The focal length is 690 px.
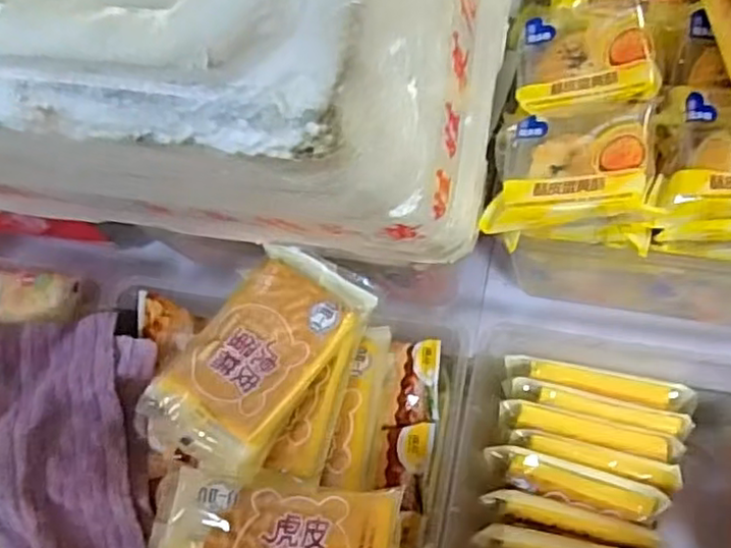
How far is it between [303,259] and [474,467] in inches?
8.16

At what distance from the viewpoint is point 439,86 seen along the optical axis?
277mm

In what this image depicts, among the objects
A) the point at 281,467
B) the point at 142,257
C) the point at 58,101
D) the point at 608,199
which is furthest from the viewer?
the point at 142,257

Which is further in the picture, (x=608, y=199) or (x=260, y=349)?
(x=260, y=349)

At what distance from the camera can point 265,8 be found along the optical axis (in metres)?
0.177

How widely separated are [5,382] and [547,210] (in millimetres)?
434

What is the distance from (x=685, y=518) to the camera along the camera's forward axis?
24.02 inches

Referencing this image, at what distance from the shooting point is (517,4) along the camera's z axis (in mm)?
507

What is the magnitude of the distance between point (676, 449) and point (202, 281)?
43.8 centimetres

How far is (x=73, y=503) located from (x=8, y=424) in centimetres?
8.1

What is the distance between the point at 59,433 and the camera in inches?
21.68

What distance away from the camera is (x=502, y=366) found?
0.555m

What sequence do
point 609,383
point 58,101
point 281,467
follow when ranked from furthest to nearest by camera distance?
point 609,383 → point 281,467 → point 58,101

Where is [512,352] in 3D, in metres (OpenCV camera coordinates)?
(0.121, 0.065, 0.552)

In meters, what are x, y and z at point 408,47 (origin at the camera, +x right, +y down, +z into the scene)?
(0.015, -0.070, 0.226)

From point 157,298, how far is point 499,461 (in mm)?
314

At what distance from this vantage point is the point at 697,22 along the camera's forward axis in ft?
1.361

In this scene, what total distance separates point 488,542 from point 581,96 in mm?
332

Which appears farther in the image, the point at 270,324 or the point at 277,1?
the point at 270,324

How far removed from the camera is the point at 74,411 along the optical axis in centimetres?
55.8

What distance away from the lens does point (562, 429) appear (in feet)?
1.770

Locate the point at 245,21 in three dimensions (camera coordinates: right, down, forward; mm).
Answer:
(-27, -59, 177)

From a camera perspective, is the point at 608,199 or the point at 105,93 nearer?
the point at 105,93
